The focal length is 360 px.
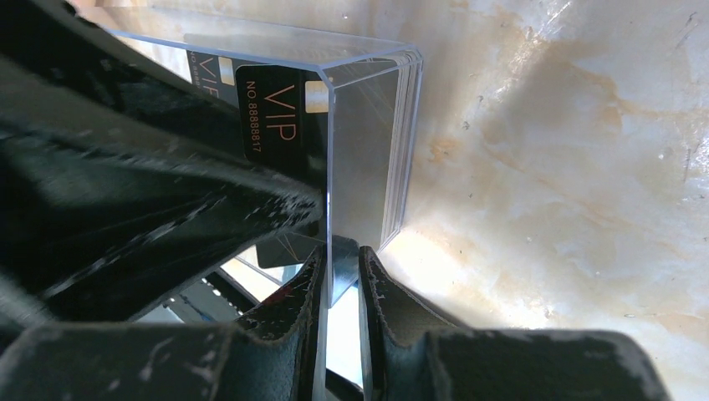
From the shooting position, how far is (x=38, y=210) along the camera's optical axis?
0.08 meters

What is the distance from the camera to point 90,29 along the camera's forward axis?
9.9 cm

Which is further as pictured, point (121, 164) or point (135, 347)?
point (121, 164)

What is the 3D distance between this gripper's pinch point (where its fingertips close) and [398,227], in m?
0.04

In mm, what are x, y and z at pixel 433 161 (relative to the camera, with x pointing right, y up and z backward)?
(34, 18, -159)

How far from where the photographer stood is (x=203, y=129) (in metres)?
0.12

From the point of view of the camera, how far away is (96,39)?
9.8cm

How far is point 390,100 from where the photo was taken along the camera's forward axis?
0.441 ft

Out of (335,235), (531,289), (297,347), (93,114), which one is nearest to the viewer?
(297,347)

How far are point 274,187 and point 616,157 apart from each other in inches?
4.44

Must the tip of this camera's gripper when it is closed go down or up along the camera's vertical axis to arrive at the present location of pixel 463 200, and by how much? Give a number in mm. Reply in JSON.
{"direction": "up", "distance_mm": 22}

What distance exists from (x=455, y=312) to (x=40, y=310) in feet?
0.55

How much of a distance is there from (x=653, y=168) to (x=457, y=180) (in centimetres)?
6.6

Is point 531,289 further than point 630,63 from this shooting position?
Yes

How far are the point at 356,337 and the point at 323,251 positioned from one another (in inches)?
5.49

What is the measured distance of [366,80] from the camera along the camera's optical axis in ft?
0.39

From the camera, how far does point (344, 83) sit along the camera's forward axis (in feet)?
0.36

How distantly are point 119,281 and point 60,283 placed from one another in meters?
0.02

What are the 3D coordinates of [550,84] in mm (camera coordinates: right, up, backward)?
(66, 40, -121)

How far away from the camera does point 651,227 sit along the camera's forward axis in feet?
0.40

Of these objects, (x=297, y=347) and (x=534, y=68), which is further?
(x=534, y=68)

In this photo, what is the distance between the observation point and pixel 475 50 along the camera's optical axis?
0.13 m

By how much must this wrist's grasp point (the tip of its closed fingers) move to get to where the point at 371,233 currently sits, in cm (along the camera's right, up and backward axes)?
(1.1, 0.7, -1.1)

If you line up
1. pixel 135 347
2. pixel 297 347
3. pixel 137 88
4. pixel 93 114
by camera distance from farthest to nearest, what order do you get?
pixel 137 88 → pixel 93 114 → pixel 297 347 → pixel 135 347

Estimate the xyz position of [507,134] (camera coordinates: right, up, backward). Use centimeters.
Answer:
(5.8, 2.6, -13.6)

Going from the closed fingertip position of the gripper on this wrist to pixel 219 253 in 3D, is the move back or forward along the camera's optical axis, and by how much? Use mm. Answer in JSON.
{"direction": "back", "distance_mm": 33}

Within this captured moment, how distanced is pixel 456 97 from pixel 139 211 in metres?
0.12
